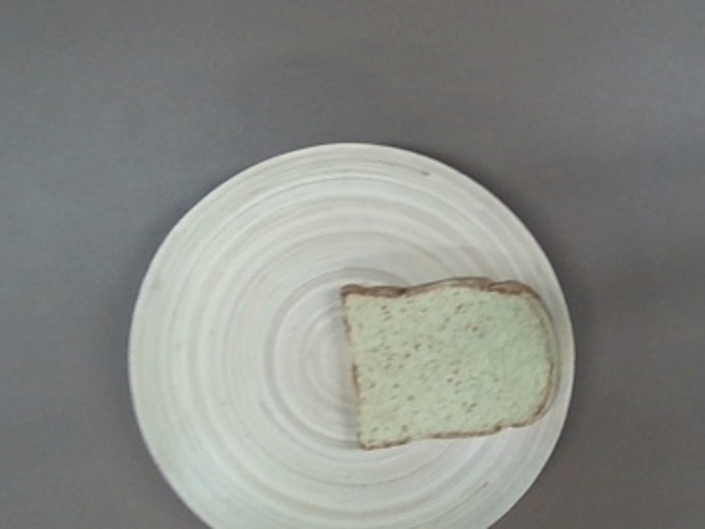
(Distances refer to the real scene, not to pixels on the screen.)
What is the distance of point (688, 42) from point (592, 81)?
0.076 m

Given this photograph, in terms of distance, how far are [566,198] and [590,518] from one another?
0.818ft

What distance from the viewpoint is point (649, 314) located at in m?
0.548

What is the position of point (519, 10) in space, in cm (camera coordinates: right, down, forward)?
(11.8, -17.7, 52.8)

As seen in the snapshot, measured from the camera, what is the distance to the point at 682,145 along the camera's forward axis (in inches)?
21.00

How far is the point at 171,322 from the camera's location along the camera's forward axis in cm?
52.2

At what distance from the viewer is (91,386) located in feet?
1.849

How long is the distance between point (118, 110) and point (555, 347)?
0.335 m

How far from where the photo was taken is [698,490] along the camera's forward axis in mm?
561

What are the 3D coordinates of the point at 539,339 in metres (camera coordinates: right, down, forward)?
(0.126, 0.051, 0.497)

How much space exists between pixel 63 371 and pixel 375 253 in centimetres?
23.5

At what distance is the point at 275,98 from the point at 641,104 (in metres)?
0.260

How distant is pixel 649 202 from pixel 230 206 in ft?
0.976

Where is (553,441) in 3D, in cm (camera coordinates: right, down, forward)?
(14.0, 12.4, 51.4)

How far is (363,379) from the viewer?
1.720ft

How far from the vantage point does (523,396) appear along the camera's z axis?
504mm

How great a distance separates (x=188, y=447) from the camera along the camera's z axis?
0.536m

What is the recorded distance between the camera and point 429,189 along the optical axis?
0.505 m

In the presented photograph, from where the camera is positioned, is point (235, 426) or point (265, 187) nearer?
point (265, 187)

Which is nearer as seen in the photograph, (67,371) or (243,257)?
(243,257)
